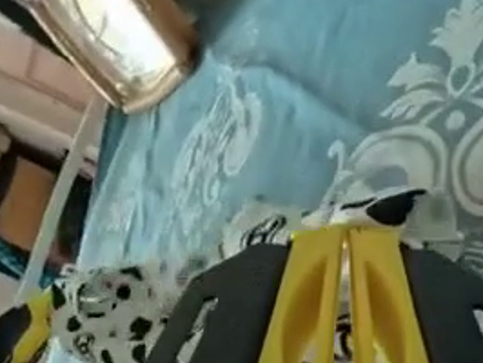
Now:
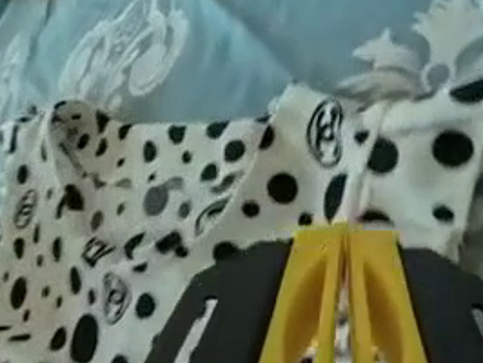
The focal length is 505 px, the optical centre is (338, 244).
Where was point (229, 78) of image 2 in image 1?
[296, 139]
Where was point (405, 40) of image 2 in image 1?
[428, 57]
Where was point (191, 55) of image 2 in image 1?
[266, 129]
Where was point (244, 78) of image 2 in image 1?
[307, 135]
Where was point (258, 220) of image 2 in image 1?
hidden
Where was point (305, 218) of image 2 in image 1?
hidden
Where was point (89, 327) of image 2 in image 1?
out of view
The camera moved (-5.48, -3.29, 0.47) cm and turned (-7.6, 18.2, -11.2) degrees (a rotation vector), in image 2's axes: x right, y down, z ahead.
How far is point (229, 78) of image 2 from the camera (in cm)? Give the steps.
Same point in image 1: (296, 139)
Lens distortion: too large to triangulate
Depth ≈ 37.3 cm
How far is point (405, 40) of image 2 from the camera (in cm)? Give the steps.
Same point in image 1: (428, 57)
Lens distortion: too large to triangulate
Depth ≈ 30.3 cm
